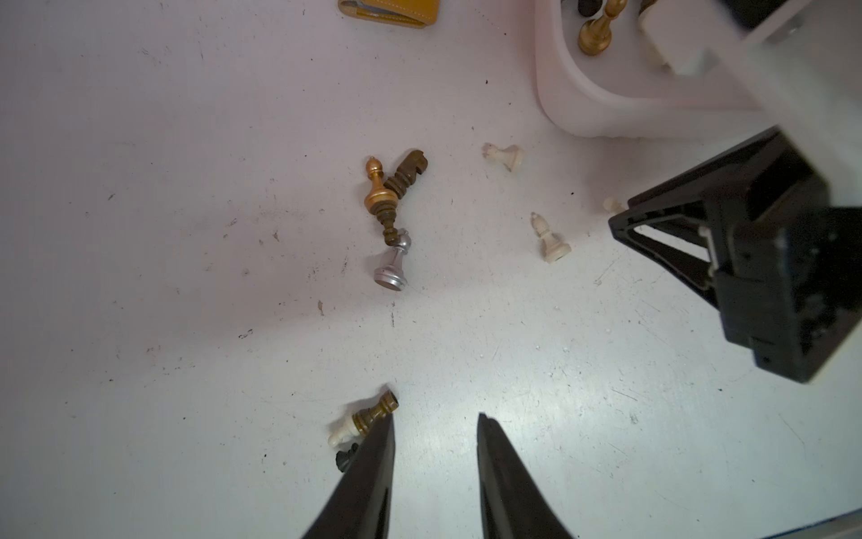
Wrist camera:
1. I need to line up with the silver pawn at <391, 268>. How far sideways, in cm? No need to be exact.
left: 3 centimeters
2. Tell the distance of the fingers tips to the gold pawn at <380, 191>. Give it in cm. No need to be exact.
16 centimeters
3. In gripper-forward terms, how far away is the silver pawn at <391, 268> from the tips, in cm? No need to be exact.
13 centimeters
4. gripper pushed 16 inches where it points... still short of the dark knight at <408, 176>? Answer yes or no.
no
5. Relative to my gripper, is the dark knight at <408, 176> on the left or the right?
left
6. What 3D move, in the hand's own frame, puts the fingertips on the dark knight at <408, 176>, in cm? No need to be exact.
left: 2 centimeters; up: 4 centimeters; forward: 17 centimeters
